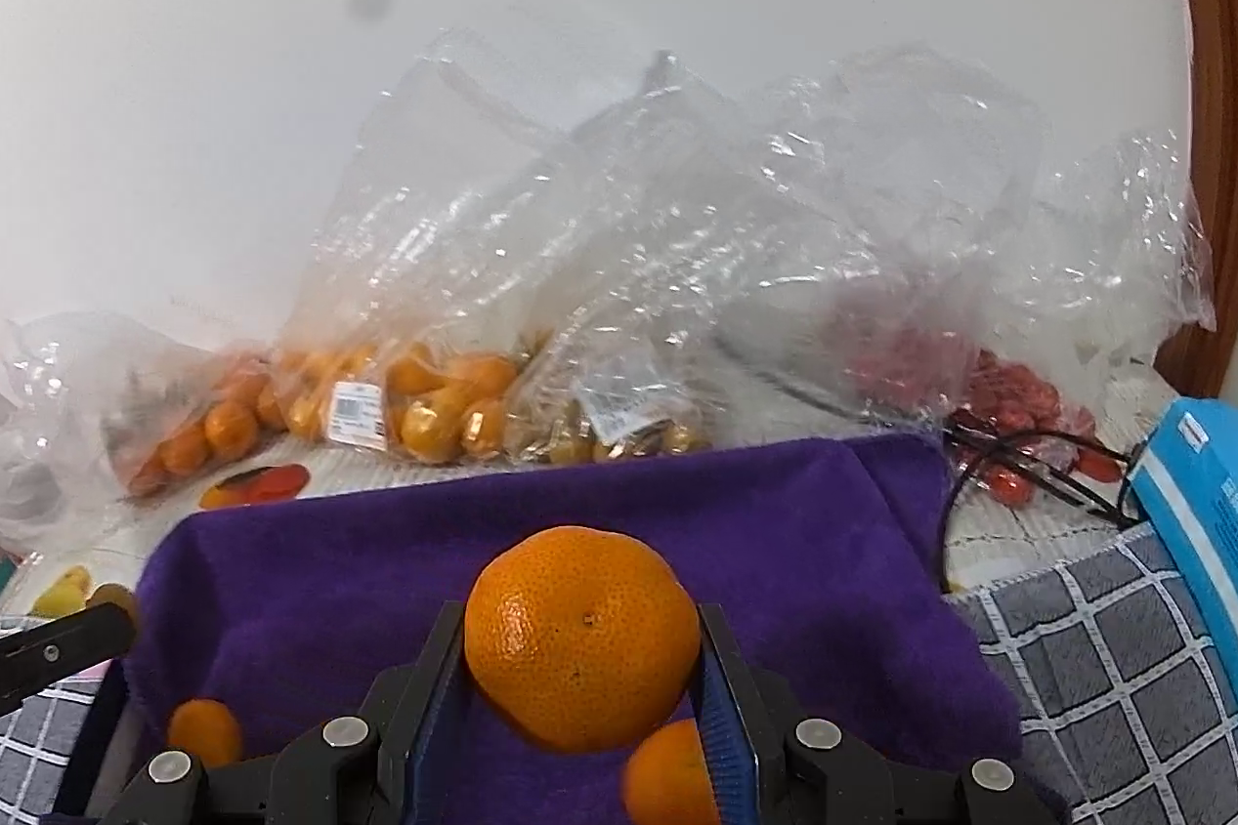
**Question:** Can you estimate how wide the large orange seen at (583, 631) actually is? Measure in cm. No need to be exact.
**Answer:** 4 cm

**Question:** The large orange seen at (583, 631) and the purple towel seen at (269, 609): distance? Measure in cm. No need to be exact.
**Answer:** 22 cm

